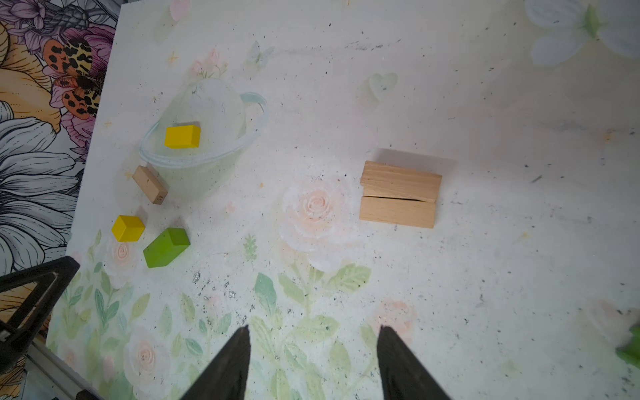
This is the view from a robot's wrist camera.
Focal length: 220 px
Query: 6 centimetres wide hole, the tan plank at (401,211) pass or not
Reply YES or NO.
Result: YES
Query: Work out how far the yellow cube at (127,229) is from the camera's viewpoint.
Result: 36.9 centimetres
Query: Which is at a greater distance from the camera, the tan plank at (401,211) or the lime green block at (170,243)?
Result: the lime green block
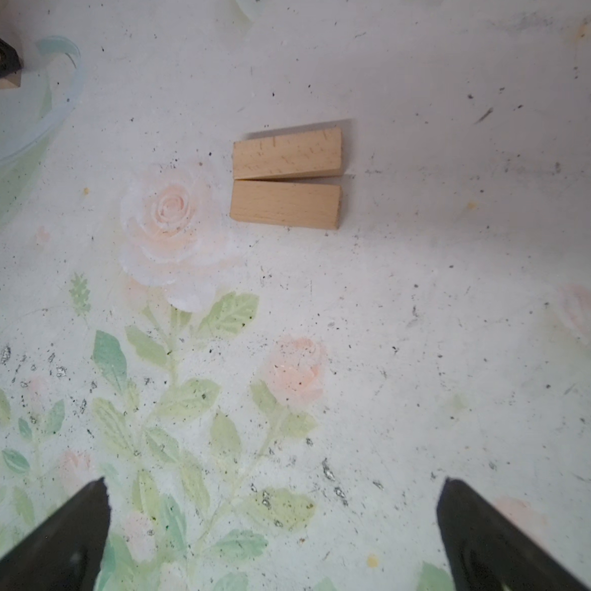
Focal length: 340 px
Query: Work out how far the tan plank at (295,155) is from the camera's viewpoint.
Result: 22.2 centimetres
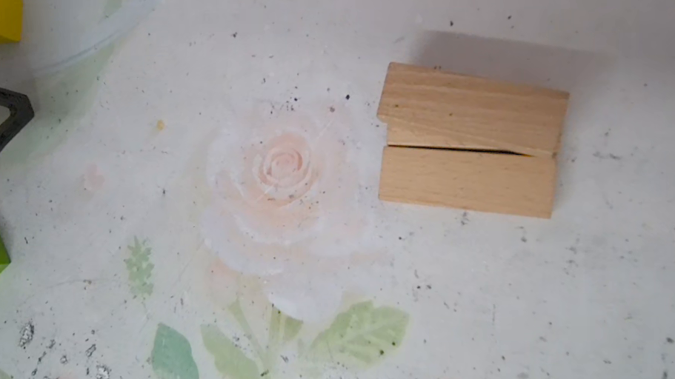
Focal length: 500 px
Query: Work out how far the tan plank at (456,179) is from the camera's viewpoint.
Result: 22.5 centimetres
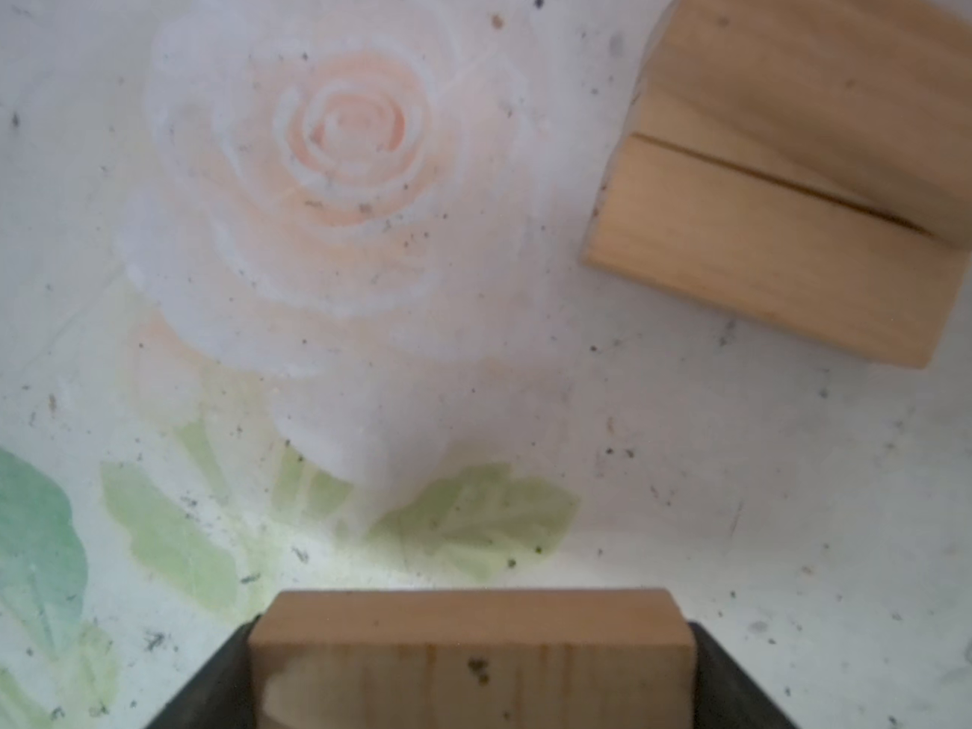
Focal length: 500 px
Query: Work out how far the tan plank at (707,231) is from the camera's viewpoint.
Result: 10.3 centimetres
